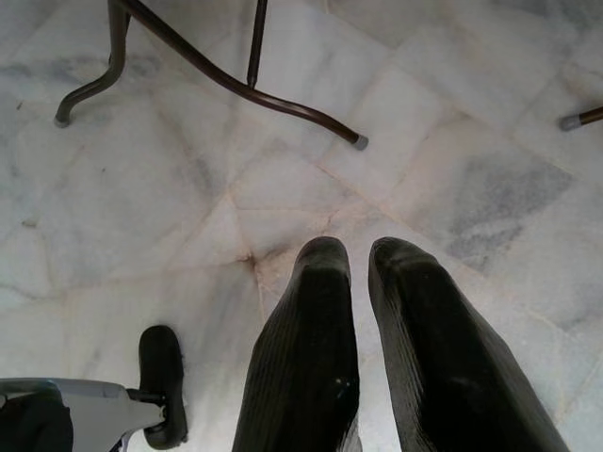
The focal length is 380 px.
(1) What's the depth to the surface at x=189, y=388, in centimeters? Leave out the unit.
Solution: 64.8
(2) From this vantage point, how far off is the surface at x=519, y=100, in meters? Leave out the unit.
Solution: 0.752
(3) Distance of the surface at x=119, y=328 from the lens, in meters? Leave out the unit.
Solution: 0.687
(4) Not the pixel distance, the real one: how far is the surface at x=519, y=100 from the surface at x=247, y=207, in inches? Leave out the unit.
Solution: 23.0
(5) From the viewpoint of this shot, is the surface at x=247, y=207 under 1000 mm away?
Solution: Yes.
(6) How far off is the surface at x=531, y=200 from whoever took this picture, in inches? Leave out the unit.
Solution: 26.9
